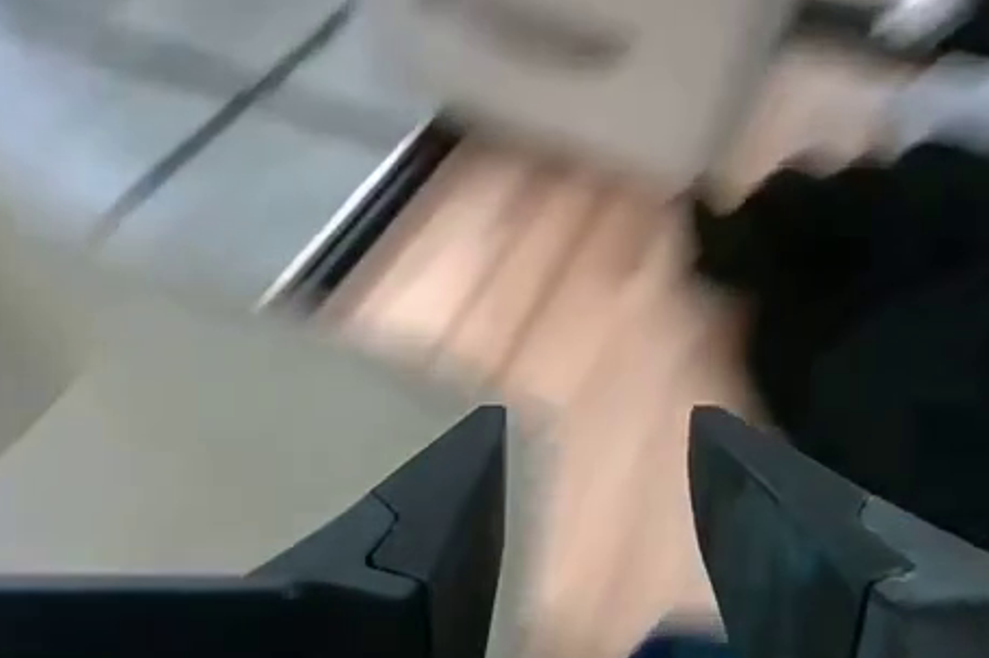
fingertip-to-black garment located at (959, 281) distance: 14.0 in.
